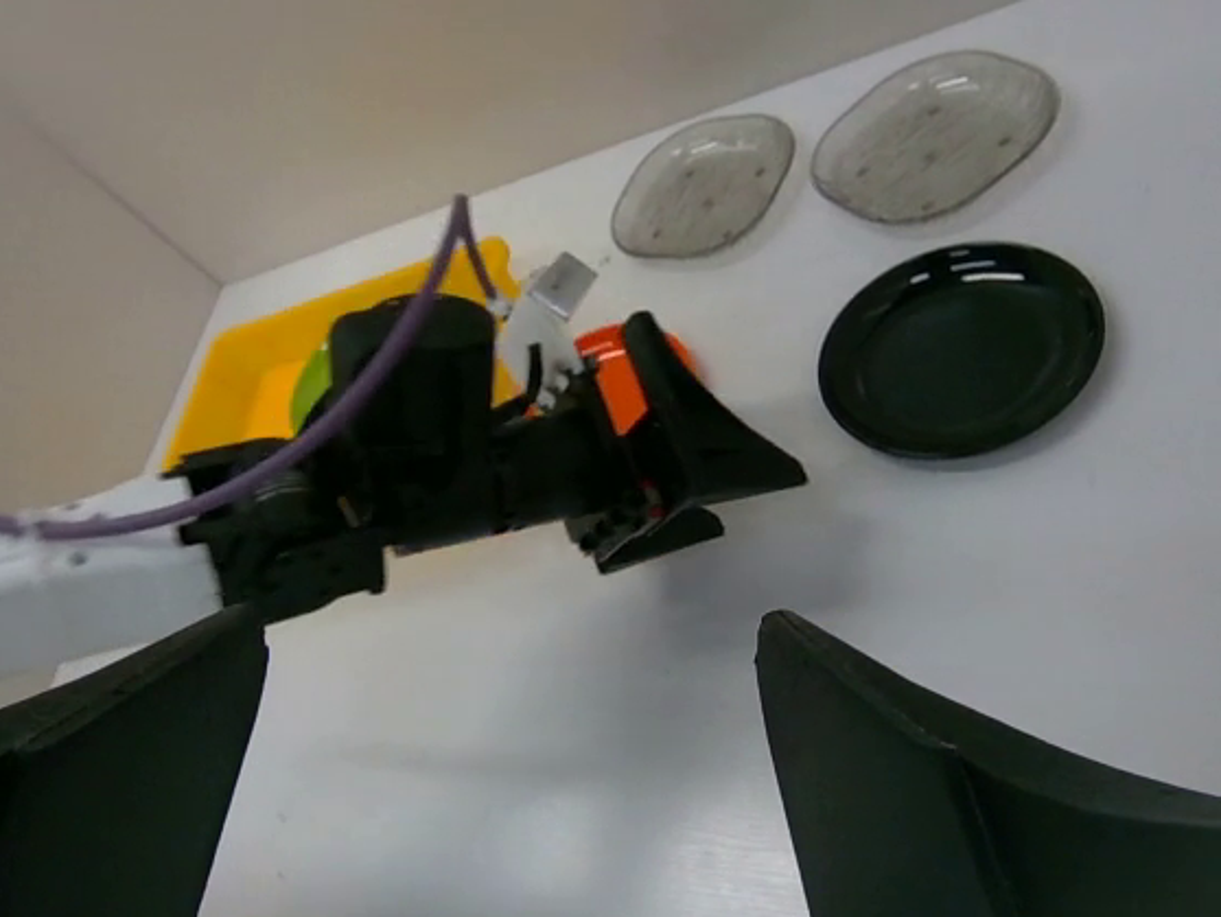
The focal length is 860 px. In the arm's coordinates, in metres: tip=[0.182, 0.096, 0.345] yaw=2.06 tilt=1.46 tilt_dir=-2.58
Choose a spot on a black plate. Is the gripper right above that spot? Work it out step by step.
Black plate: at (966, 349)
Where the gripper would land: (922, 895)
Offset right in the picture ≈ 0.090 m
Offset up in the picture ≈ 0.288 m
Picture right, in the arm's axes = (cos(yaw), sin(yaw)) = (cos(2.06), sin(2.06)) = (-0.470, 0.883)
Picture up, in the arm's axes = (-sin(yaw), cos(yaw)) = (-0.883, -0.470)
Move = offset right × picture right + offset up × picture up = 0.090 × (-0.470, 0.883) + 0.288 × (-0.883, -0.470) = (-0.297, -0.056) m
Goal = tip + move = (0.182, 0.096) + (-0.297, -0.056) = (-0.115, 0.040) m
Length of the move = √((-0.297)² + (-0.056)²) = 0.302 m
Lined up (within 0.02 m)? 0.302 ≥ 0.02, so no
